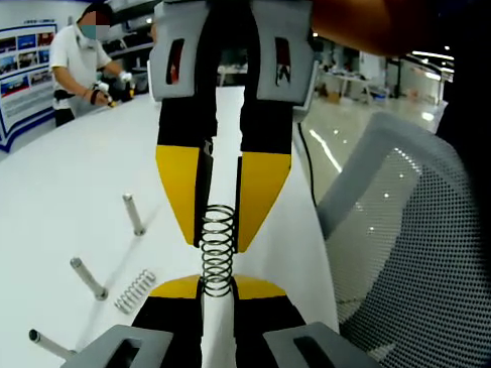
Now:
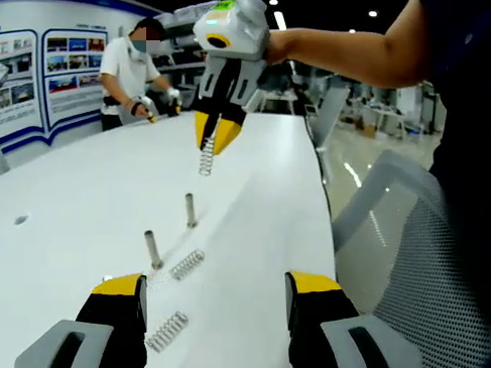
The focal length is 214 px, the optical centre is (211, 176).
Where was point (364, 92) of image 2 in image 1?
[325, 60]
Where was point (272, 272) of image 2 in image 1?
hidden
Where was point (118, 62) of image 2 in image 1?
[67, 52]
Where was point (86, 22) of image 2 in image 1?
[34, 17]
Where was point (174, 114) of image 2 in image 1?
[129, 98]
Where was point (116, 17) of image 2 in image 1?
[64, 8]
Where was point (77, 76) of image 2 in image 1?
[28, 74]
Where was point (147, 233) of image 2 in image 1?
[75, 261]
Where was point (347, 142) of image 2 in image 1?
[313, 109]
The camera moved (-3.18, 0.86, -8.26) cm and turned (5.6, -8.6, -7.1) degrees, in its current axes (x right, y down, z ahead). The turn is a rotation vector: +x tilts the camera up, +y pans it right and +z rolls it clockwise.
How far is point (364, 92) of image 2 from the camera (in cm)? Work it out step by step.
Match in image 1: (325, 60)
Lens distortion: too large to triangulate
Estimated depth ≈ 450.9 cm
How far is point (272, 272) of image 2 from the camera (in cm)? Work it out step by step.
Match in image 1: hidden, so can't triangulate
Estimated depth ≈ 25.1 cm
